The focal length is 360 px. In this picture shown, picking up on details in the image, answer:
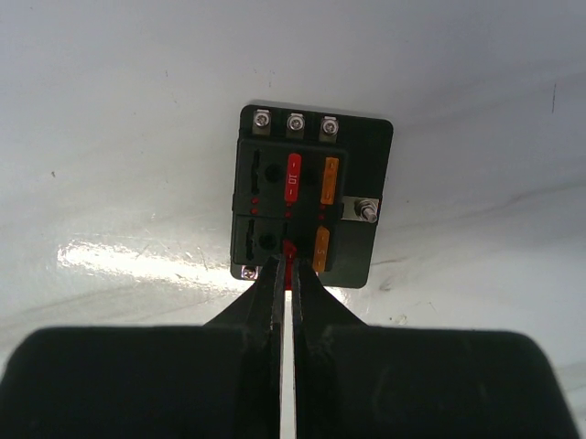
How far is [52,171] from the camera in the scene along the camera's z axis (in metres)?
0.169

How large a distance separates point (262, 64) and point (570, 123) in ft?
0.497

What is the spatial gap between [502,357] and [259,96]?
0.153 meters

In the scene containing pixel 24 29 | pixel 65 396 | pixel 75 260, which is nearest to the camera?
pixel 65 396

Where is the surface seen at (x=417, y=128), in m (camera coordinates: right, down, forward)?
(0.058, -0.045, 0.171)

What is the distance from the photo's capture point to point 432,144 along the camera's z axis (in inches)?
6.84

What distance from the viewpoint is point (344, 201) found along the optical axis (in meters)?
0.176

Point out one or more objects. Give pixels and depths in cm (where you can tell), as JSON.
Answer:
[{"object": "fuse box", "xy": [362, 146], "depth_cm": 17.0}, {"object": "small red fuse", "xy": [290, 250]}]

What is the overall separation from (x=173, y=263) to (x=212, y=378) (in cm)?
16.4

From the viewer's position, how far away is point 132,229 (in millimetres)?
179

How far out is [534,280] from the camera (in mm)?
198

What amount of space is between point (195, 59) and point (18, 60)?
0.076m

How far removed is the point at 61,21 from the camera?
0.497 feet

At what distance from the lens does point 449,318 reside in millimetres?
202

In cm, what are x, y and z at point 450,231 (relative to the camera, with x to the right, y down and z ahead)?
(8.1, 0.5, 18.7)

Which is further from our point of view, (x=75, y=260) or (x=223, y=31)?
(x=75, y=260)

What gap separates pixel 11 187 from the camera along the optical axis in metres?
0.170

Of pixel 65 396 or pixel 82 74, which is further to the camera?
pixel 82 74
